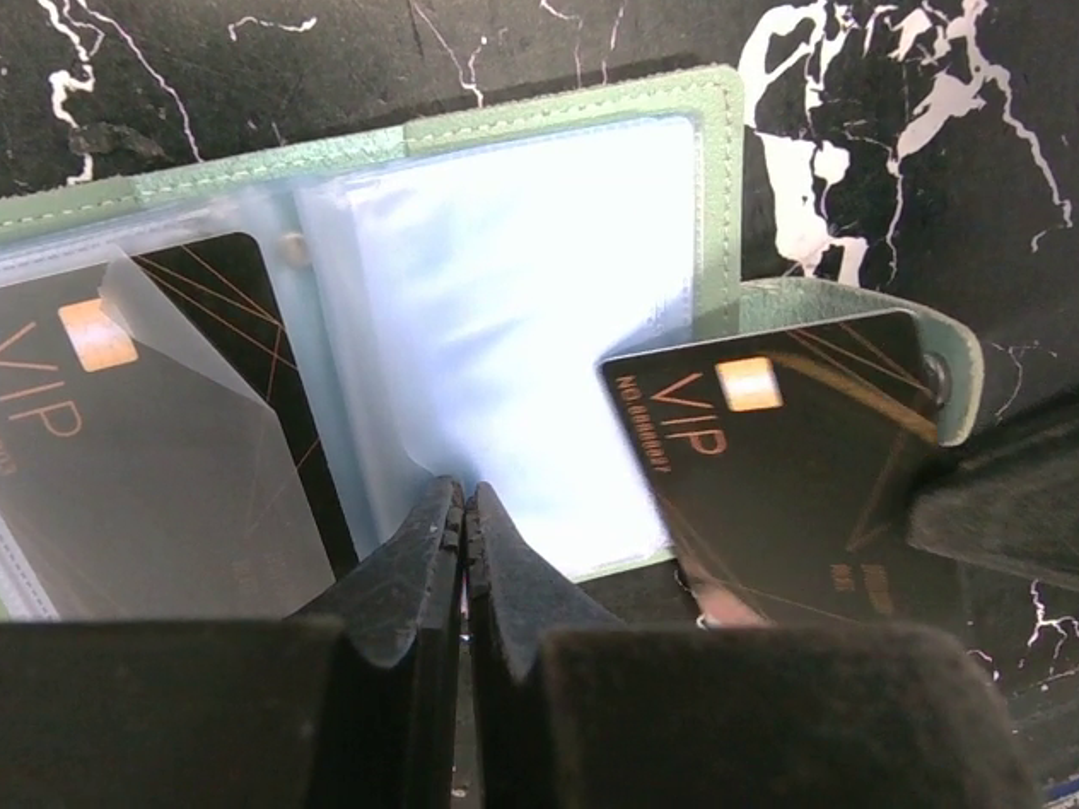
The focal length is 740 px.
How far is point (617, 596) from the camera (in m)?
0.177
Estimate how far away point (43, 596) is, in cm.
14.2
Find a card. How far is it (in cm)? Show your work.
Location: (781, 417)
Edge pixels: (662, 515), (921, 471)
Span in the image = √((921 - 662)² + (515 - 471)²) = 263 px
Actual span ≈ 4.8 cm
Distance from the camera = focal length × actual span / span in the image = 740 × 4.8 / 263 = 13.5 cm
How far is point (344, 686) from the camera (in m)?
0.037
